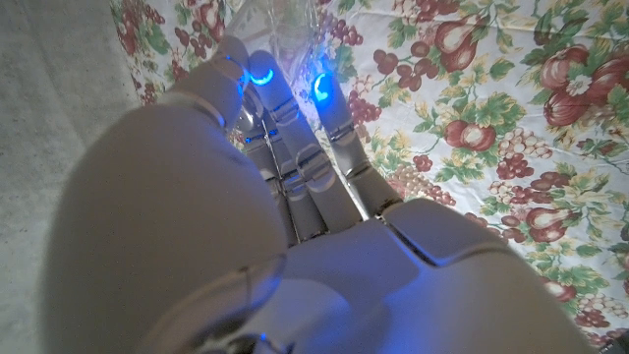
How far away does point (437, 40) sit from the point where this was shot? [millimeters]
439

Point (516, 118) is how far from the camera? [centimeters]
44.6

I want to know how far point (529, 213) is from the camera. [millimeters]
504

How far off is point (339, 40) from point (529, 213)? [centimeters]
56.7

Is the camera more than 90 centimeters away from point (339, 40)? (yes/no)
No.

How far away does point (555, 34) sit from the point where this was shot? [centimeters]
38.5

